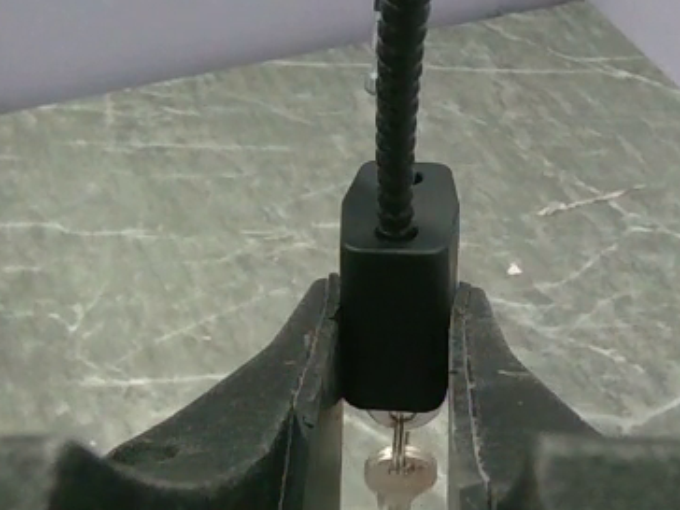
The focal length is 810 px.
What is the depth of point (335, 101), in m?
0.76
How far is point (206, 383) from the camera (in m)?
0.54
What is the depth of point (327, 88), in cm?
77.1
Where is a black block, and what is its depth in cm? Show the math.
Position in the image: (396, 286)
Edges: (340, 284), (454, 290)
Apparent span = √((454 - 340)² + (290 - 284)²) = 114 px
Real span ≈ 1.7 cm
Distance from the camera = focal length · real span / apparent span = 810 · 1.7 / 114 = 12.1 cm
